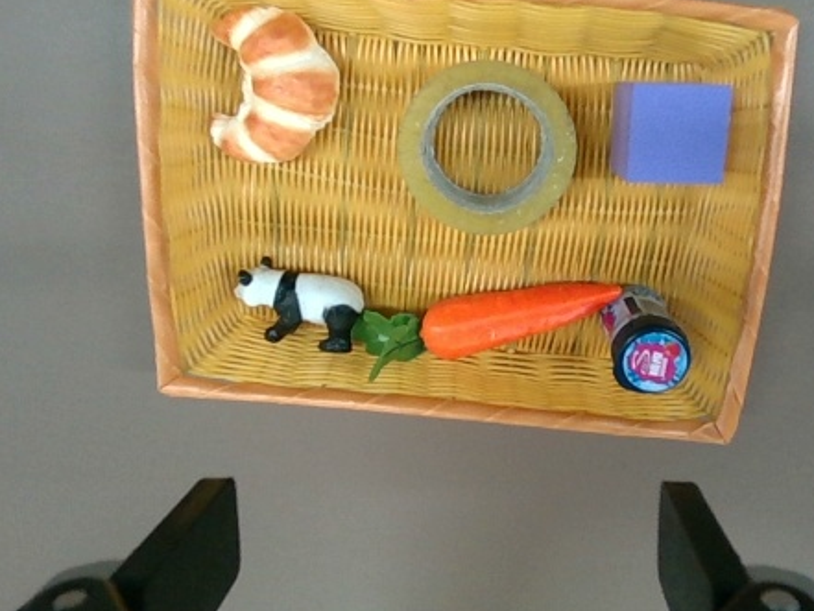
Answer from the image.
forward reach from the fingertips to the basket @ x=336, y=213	352 millimetres
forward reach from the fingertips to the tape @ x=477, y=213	304 millimetres
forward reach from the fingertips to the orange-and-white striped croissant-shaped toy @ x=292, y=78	288 millimetres
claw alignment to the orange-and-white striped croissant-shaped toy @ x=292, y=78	left: 114 millimetres; up: 145 millimetres
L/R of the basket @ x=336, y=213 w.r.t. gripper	left
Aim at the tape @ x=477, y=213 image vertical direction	up
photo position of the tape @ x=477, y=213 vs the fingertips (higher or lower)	higher
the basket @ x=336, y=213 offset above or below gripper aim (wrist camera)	up: 60 millimetres
